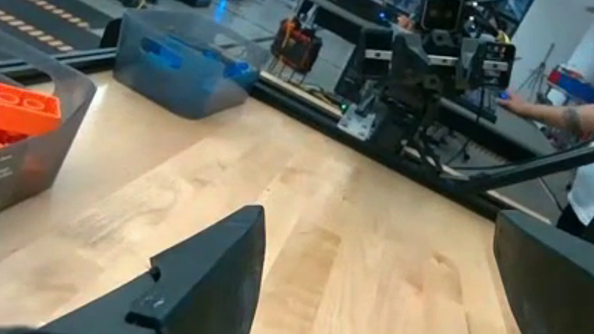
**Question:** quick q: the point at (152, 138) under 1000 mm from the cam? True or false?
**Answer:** True.

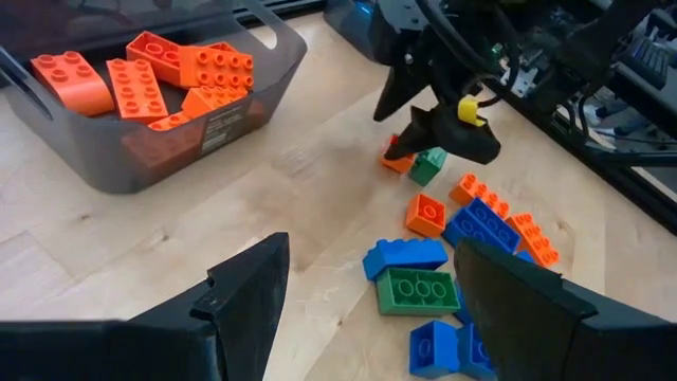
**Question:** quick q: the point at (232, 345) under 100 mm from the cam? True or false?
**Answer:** True.

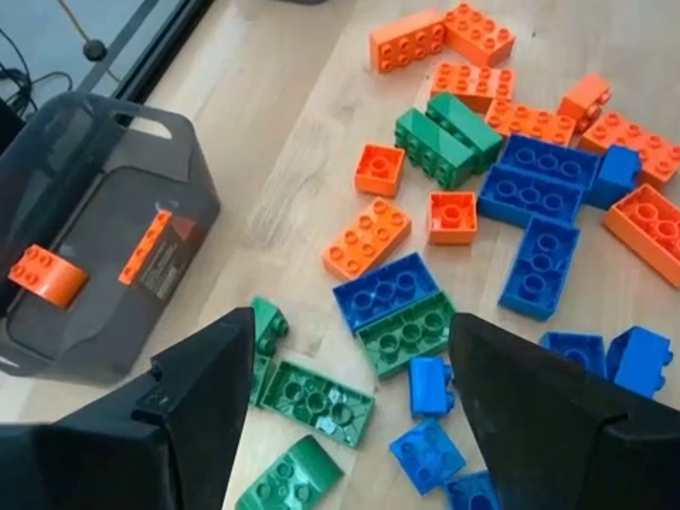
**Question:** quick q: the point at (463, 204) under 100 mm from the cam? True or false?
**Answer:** False.

